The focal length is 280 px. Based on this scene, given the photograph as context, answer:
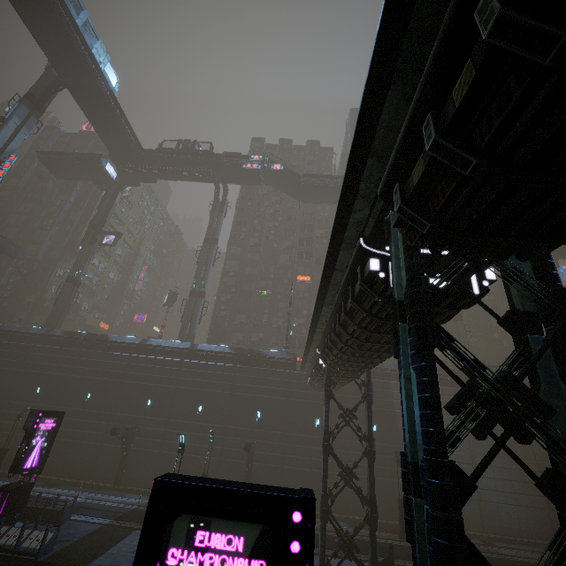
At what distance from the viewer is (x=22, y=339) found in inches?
1319

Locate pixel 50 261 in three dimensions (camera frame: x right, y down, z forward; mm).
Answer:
(-41631, -3886, 50750)

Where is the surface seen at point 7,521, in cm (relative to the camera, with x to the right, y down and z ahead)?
(-1487, 1286, 1527)

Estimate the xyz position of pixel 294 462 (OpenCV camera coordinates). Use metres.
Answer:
(1.06, 17.20, 27.05)

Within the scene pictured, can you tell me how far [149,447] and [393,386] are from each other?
25371 mm

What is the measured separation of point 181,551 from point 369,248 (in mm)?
7039

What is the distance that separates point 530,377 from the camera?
223 inches

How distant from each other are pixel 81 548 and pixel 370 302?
19535mm

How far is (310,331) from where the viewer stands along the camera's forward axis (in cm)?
1747

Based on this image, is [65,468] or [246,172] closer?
[65,468]

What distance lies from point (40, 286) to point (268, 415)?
46.5 metres

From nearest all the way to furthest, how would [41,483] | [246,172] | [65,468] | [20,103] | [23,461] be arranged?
[23,461]
[41,483]
[65,468]
[20,103]
[246,172]

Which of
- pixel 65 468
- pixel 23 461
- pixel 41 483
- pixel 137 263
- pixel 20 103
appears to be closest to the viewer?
pixel 23 461

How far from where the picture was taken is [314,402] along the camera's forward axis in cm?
2934

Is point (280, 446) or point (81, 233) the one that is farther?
point (81, 233)

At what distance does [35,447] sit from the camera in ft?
55.2

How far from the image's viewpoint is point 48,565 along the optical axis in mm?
13070

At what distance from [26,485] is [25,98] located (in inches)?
1504

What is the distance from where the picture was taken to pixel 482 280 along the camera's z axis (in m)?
7.38

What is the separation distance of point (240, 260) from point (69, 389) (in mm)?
28355

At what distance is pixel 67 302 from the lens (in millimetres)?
39406

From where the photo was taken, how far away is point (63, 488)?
78.2 feet
